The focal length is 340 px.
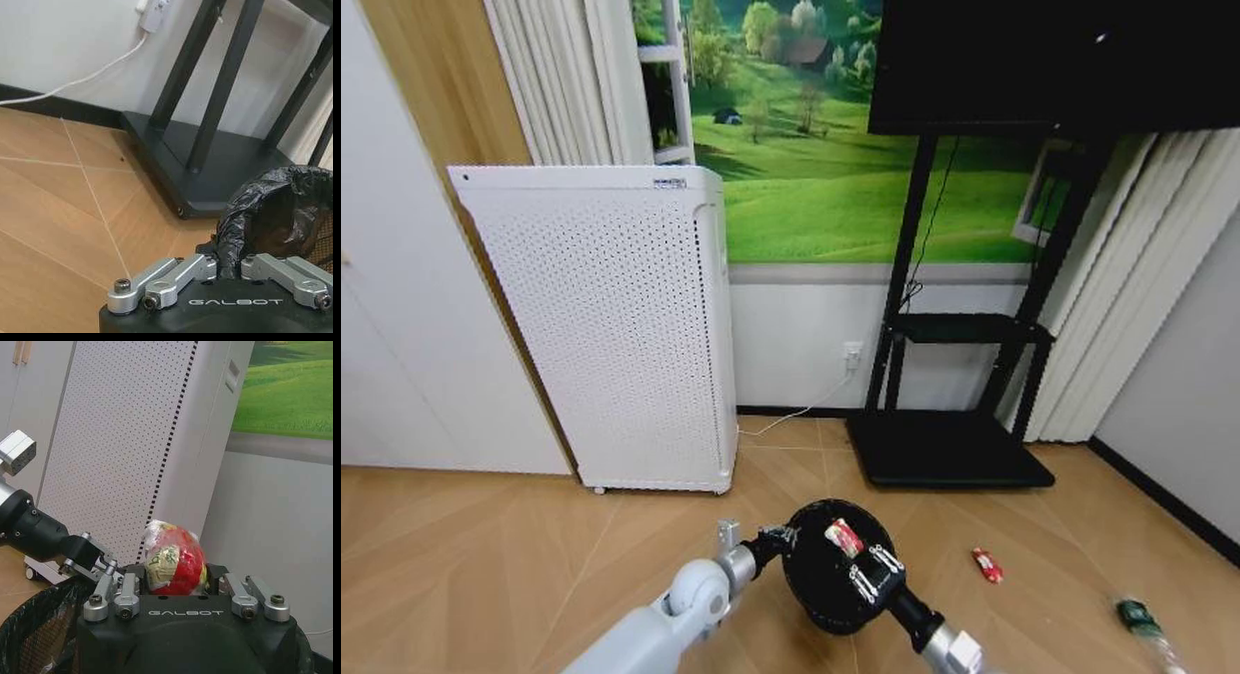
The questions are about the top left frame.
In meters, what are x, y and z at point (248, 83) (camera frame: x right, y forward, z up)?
(0.302, 1.225, 0.304)

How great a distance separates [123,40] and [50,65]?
203mm

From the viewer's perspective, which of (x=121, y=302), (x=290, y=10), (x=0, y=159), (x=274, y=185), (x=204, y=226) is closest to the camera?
(x=121, y=302)

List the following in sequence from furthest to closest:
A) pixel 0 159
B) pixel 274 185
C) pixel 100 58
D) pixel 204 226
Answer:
pixel 100 58 → pixel 204 226 → pixel 0 159 → pixel 274 185

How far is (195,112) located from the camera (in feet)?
3.95

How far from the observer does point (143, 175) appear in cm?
94.2

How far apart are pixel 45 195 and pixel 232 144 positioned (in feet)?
2.21

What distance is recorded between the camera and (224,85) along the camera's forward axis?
2.601ft

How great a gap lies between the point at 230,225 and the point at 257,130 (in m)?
1.24

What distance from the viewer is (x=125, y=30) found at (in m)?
0.94

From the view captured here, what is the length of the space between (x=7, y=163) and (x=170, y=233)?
0.37 m

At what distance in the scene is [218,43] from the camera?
107.9 centimetres

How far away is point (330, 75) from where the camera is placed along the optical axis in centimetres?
121.5

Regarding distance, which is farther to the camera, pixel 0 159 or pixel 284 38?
pixel 284 38

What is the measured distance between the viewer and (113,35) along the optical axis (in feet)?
3.08

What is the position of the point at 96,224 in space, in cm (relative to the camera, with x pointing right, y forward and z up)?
(-13.8, 70.3, -11.7)

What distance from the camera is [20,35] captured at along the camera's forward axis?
2.815 feet

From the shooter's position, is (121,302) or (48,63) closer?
(121,302)

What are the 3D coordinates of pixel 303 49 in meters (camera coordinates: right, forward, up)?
(0.515, 1.234, 0.437)

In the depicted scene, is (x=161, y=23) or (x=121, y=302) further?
(x=161, y=23)

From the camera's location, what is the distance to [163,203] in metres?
0.86

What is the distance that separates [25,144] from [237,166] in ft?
1.92

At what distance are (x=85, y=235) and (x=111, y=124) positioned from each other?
50.2cm
